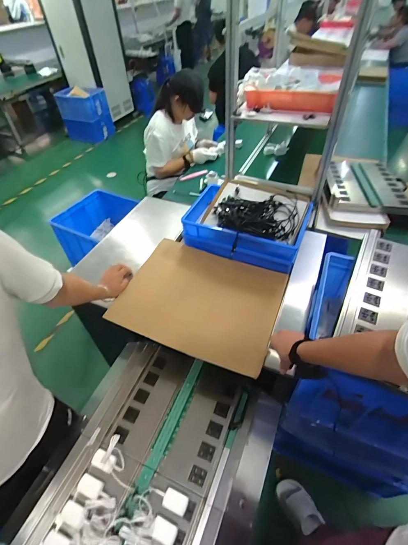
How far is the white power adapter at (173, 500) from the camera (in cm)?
71.8
